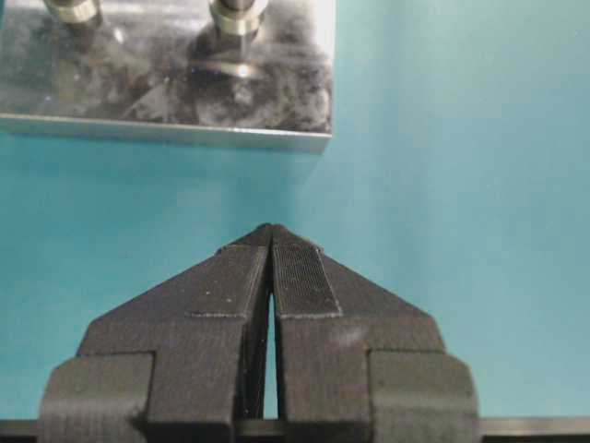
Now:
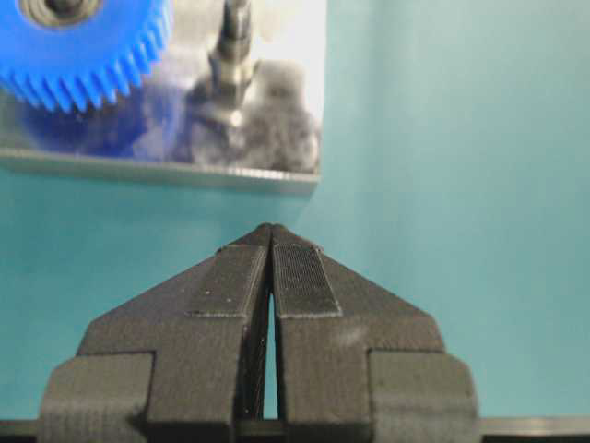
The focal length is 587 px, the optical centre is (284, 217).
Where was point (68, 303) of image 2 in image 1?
[76, 269]
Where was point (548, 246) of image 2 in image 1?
[571, 202]
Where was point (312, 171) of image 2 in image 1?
[324, 128]
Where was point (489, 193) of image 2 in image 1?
[510, 146]
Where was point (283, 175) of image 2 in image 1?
[292, 134]
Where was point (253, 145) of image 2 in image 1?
[261, 101]
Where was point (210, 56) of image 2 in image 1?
[211, 7]
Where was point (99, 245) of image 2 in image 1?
[104, 209]
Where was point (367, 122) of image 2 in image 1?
[382, 71]
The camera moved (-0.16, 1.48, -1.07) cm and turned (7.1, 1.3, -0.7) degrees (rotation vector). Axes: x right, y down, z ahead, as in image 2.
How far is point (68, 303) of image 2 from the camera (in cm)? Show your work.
In image 1: (76, 269)
Lens distortion: small
Corrected for the turn = (76, 269) rotated by (-7.1, -1.3, 0.7) degrees = (56, 342)
Parallax in y = 342 - 303 = 39 px
Pixels from centre = 342 - 217 = 125 px
Depth = (focal length * move down - pixels from centre * move ahead) / parallax = (587 * 1.48 - 125 * (-1.07)) / 39 = (868.76 - (-133.75)) / 39 = 1002.51 / 39 = 25.7 cm
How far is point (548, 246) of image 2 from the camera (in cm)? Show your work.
In image 1: (571, 202)
Lens distortion: small
Corrected for the turn = (571, 202) rotated by (-7.1, -1.3, 0.7) degrees = (556, 278)
Parallax in y = 278 - 246 = 32 px
Pixels from centre = 278 - 217 = 61 px
Depth = (focal length * move down - pixels from centre * move ahead) / parallax = (587 * 1.48 - 61 * (-1.07)) / 32 = (868.76 - (-65.27)) / 32 = 934.03 / 32 = 29.2 cm
